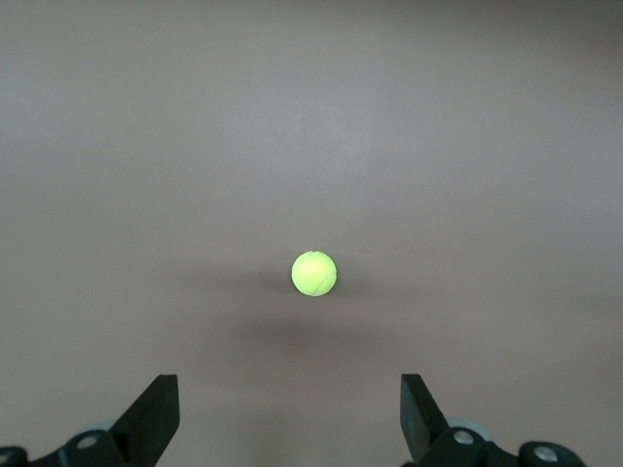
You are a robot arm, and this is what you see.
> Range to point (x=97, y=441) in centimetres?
10.3cm
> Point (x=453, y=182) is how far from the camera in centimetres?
56.3cm
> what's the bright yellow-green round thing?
A tennis ball
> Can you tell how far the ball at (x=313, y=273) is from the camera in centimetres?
53.5cm
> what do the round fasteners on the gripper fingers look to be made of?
Shiny metal
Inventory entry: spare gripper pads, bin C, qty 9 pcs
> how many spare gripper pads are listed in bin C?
The entry lists 9 pcs of spare gripper pads in bin C.
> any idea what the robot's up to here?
It looks like the open gripper is lining up to pick up a tennis ball.
